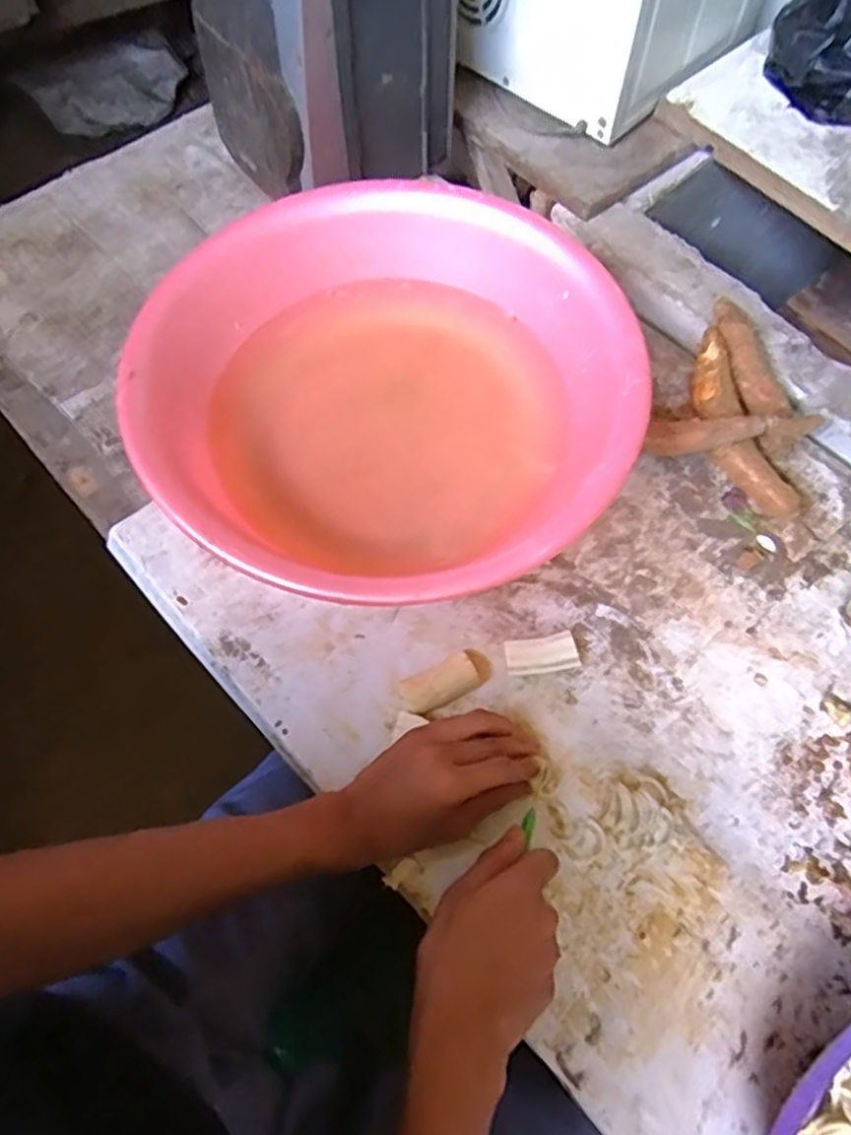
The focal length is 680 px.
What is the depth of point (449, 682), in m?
0.535
